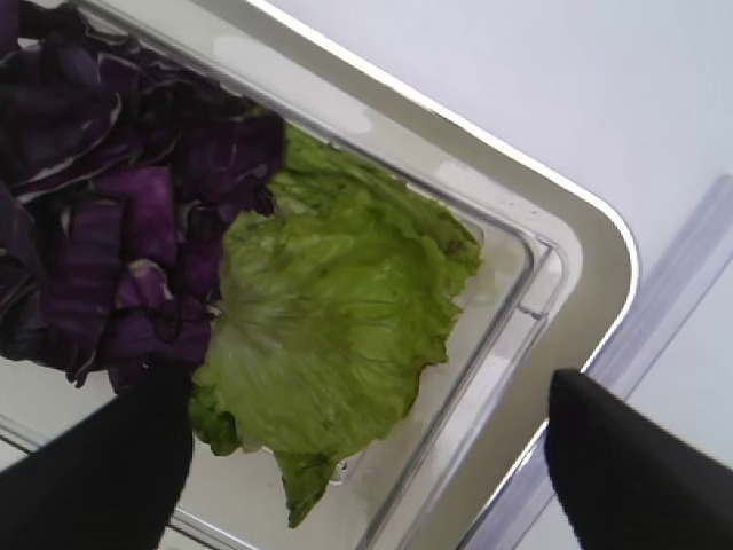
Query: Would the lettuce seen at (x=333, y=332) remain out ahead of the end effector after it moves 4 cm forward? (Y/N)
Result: Y
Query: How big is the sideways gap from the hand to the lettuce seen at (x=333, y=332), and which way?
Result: Left by 1.1 cm
